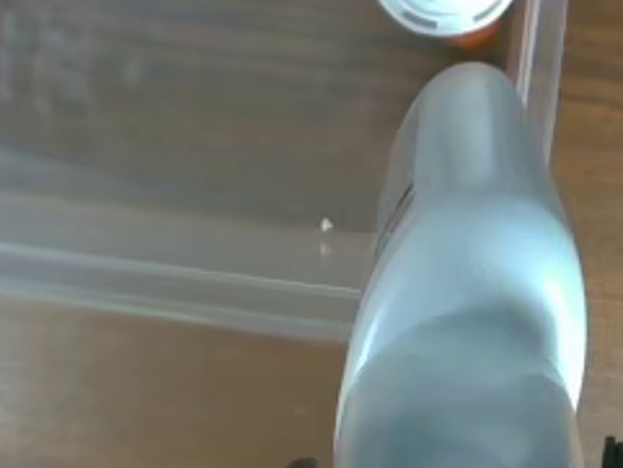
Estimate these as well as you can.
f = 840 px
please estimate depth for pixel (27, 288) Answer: 37.5 centimeters.
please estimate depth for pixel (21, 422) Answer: 38.9 centimeters.
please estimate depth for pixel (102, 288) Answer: 36.7 centimeters.
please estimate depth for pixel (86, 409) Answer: 38.0 centimeters.
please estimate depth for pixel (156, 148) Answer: 35.0 centimeters.
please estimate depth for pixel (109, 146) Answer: 35.4 centimeters.
